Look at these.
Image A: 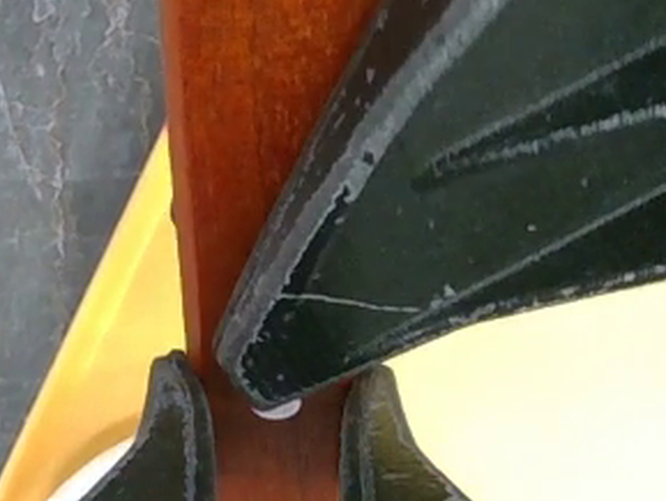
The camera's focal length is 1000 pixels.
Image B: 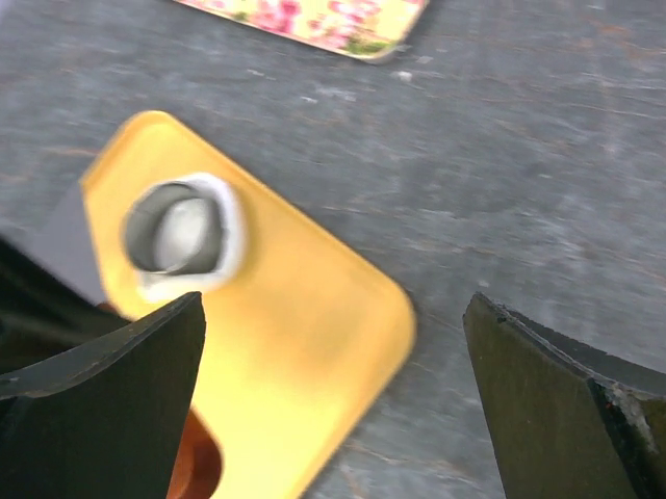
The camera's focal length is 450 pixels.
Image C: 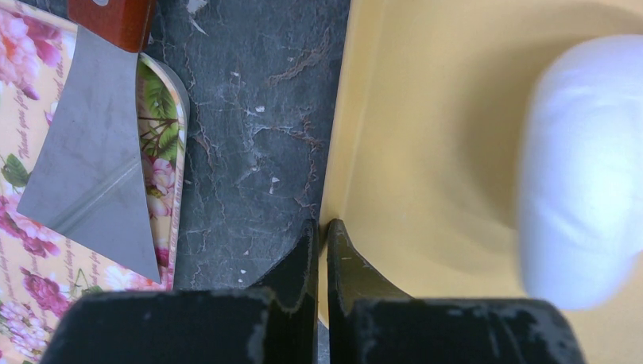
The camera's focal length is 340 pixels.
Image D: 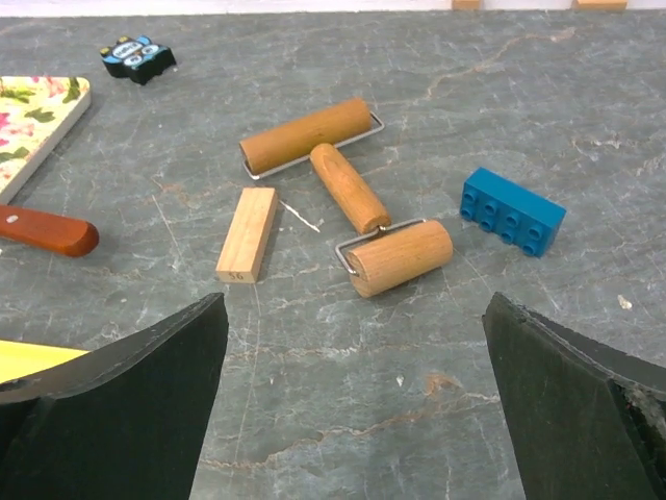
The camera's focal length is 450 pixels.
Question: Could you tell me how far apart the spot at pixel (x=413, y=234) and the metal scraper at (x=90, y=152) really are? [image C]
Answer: 5.6 inches

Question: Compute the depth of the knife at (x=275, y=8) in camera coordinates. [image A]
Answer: 4.2 inches

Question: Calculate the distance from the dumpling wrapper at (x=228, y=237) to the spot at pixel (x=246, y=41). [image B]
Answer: 7.3 inches

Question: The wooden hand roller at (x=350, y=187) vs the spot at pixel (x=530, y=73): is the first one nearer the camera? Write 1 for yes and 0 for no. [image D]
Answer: 1

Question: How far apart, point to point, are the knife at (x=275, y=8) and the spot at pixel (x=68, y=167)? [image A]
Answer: 7.8 inches

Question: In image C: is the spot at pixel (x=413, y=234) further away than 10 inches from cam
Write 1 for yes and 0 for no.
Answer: 0

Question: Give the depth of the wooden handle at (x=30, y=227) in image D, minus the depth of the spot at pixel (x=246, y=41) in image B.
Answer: -2.6 inches

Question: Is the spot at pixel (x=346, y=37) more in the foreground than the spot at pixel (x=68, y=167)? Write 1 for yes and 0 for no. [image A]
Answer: 1

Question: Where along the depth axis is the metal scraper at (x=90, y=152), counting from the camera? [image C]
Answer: 5.8 inches

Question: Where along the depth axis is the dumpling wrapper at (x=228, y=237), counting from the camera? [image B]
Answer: 12.2 inches

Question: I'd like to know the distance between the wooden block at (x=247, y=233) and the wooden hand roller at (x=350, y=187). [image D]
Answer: 3.0 inches

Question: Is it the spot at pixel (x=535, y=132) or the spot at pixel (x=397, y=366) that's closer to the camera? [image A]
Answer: the spot at pixel (x=535, y=132)

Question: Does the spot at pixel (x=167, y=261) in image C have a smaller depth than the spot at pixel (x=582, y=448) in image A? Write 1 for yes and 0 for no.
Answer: 1

